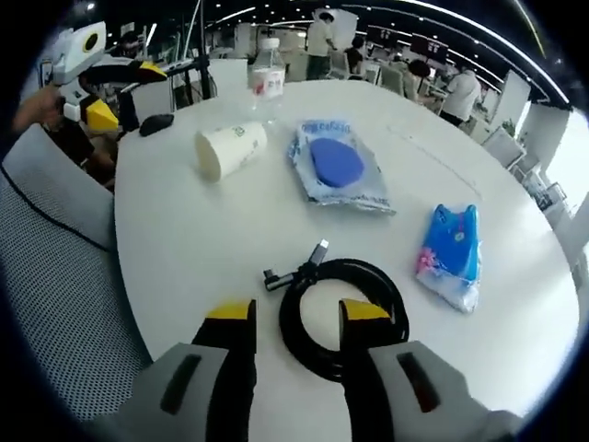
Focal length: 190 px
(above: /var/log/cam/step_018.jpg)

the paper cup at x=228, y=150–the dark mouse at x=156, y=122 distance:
32.2 cm.
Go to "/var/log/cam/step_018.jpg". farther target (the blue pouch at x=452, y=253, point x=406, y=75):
Point x=406, y=75.
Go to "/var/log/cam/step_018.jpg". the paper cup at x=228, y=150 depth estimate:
20.9 cm.
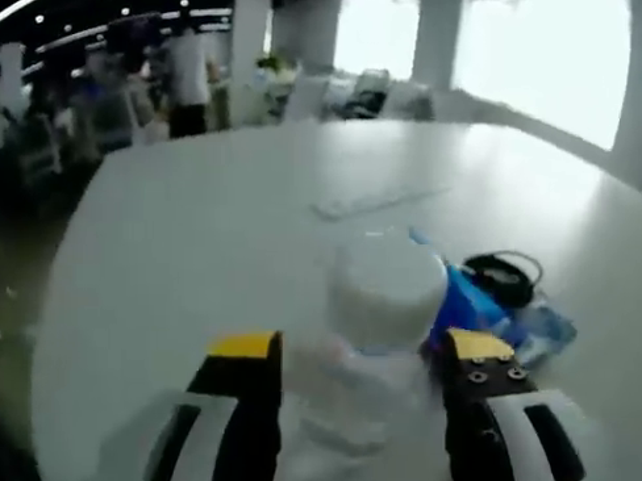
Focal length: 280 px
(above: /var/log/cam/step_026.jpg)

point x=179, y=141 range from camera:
72.6 cm.
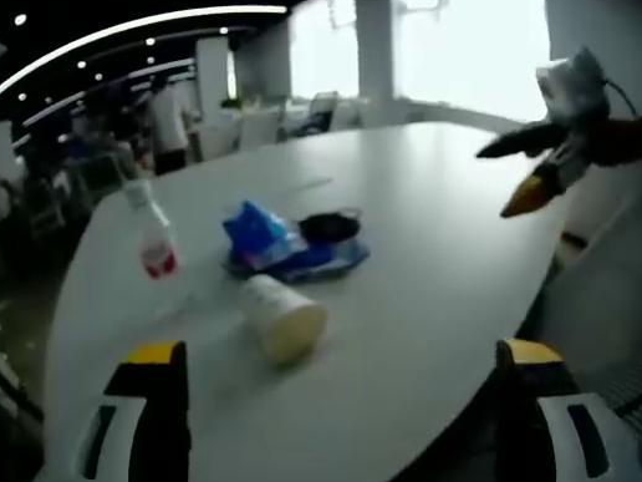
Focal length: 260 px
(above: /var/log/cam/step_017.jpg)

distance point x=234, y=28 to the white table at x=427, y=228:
561.5 cm.
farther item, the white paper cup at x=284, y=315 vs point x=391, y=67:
Point x=391, y=67.
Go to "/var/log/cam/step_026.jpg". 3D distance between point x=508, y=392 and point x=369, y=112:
249.8 cm.
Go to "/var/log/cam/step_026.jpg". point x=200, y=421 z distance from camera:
5.9 cm.
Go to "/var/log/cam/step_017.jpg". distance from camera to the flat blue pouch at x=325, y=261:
38.4 cm.
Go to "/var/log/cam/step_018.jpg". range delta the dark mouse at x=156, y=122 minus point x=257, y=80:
5.1 cm.
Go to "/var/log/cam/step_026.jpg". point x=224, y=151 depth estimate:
65.2 cm.
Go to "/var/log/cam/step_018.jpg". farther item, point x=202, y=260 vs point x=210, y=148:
Point x=210, y=148.
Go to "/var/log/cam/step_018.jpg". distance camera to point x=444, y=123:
59.0 cm.
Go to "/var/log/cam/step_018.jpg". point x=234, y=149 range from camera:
21.5 cm.
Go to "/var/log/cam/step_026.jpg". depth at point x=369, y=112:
224.0 cm.
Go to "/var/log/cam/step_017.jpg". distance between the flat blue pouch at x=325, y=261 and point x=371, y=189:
31.2 cm.
